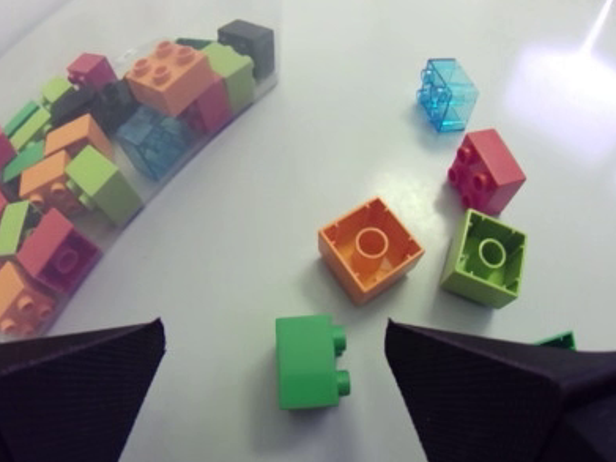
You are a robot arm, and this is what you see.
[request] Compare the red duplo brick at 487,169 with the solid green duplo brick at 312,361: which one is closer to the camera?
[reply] The solid green duplo brick.
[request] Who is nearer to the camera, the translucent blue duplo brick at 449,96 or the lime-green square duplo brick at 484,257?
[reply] The lime-green square duplo brick.
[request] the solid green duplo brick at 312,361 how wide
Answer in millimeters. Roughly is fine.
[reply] Around 20 millimetres.
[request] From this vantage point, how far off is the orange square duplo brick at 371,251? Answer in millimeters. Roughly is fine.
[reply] Around 147 millimetres.
